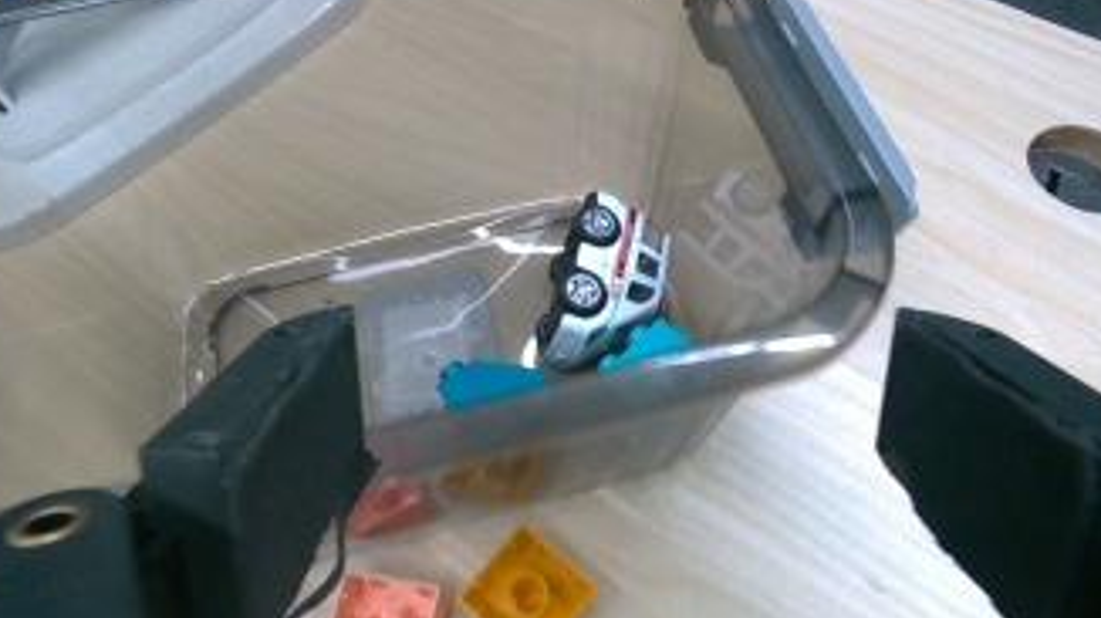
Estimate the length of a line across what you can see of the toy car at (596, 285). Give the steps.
Actual size ≈ 4.1 cm
Opposite edges: (552, 275), (664, 301)
Size in the image = √((664 − 552)² + (301 − 275)²) = 115 px
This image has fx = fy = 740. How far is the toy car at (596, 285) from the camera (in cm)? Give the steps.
Distance = focal length × actual size ÷ size in the image = 740 × 4.1 ÷ 115 = 26.4 cm
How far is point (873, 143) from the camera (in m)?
0.19
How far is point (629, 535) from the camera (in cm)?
25.6
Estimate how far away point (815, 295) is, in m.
0.15
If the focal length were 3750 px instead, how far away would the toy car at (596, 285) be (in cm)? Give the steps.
Distance = focal length × actual size ÷ size in the image = 3750 × 4.1 ÷ 115 = 133.7 cm
